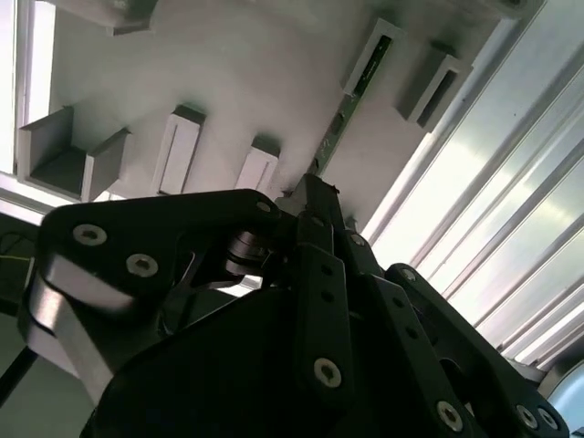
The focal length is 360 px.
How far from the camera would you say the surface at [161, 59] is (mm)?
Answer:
Roughly 193 millimetres
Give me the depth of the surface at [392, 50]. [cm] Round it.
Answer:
Roughly 19 centimetres
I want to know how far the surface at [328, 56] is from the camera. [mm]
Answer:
Roughly 189 millimetres
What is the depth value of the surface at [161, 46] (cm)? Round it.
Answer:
Roughly 19 centimetres
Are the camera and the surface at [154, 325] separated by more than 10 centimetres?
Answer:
No
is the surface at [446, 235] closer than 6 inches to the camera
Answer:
No
